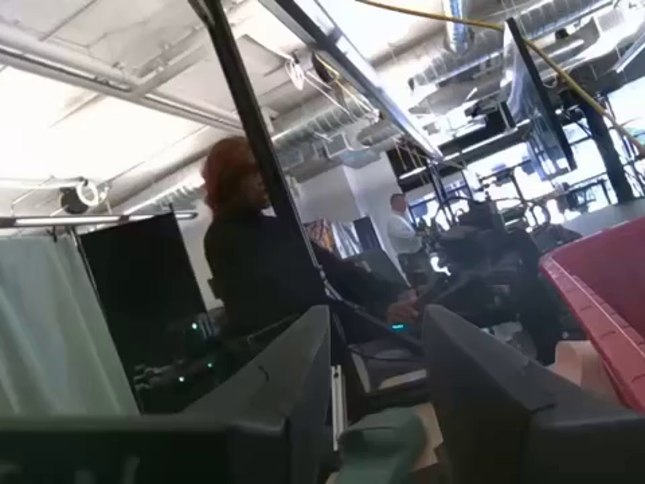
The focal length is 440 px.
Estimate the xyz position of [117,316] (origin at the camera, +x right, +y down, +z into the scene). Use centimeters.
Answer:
(-117.1, 42.8, 253.3)

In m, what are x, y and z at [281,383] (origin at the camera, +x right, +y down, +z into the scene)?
(-0.006, 0.021, 0.066)

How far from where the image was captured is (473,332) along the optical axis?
87 mm

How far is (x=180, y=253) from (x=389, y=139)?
3.33 metres

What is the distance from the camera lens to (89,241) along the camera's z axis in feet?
8.36

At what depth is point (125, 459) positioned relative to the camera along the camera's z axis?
0.04 m

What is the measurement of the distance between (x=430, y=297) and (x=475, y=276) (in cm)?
7.4

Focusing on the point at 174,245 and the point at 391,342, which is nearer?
the point at 391,342

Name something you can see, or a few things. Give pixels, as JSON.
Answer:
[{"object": "person", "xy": [251, 256]}]

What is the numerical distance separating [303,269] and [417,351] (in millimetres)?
260

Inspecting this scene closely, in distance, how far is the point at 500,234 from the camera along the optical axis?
2.274 ft

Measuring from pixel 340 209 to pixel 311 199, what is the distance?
1.268 feet

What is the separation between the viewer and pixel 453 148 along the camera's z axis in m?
5.26

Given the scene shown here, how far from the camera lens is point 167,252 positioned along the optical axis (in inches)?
107.03

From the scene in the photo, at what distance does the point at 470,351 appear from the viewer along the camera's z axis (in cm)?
7.7

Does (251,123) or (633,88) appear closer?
(251,123)

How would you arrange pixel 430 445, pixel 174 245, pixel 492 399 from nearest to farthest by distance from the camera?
pixel 492 399
pixel 430 445
pixel 174 245

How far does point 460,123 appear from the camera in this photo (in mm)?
5200
